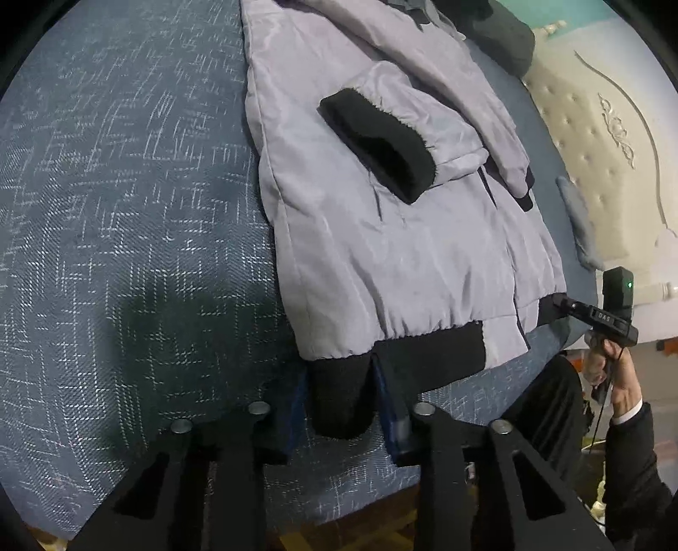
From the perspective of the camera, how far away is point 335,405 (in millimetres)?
106

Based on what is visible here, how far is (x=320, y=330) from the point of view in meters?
0.107

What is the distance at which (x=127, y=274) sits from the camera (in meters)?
0.088

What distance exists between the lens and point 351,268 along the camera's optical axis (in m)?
0.121

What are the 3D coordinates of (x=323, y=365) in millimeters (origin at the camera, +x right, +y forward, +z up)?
(-8, 105, -32)

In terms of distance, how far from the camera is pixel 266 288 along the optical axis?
0.119 metres

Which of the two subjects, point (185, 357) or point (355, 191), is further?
point (355, 191)

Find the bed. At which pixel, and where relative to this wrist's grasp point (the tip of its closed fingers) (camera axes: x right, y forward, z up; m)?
(126,211), offset (-0.102, -0.041, 0.071)

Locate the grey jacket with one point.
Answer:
[381,237]

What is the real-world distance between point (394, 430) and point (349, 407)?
39mm

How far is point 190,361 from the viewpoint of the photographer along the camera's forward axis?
0.098m

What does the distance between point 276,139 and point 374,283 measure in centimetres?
8.7

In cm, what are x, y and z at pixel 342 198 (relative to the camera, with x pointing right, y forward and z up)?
(0.1, 12.6, 4.5)

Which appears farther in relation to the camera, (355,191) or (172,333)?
(355,191)

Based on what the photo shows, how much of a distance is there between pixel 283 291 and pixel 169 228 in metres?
0.063

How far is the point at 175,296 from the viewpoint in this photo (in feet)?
0.324

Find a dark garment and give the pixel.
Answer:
(500, 33)

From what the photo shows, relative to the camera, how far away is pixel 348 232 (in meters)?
0.123

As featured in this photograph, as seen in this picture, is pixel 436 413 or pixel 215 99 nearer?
pixel 436 413

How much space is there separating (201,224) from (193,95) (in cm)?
9.3
